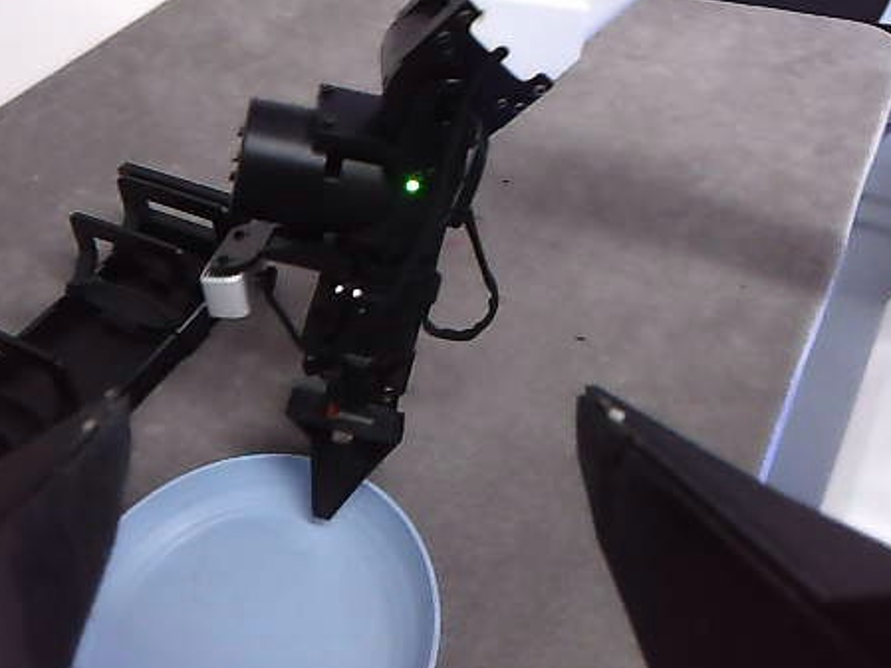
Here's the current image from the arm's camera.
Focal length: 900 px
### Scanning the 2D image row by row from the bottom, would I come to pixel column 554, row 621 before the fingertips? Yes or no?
Yes.

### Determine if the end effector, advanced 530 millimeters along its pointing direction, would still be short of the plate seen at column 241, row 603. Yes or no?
no

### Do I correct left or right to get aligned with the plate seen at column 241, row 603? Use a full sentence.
Relative to the end effector, the plate seen at column 241, row 603 falls on the left.

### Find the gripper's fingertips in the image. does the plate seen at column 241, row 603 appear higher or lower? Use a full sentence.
In the image, the plate seen at column 241, row 603 appears lower than the gripper's fingertips.

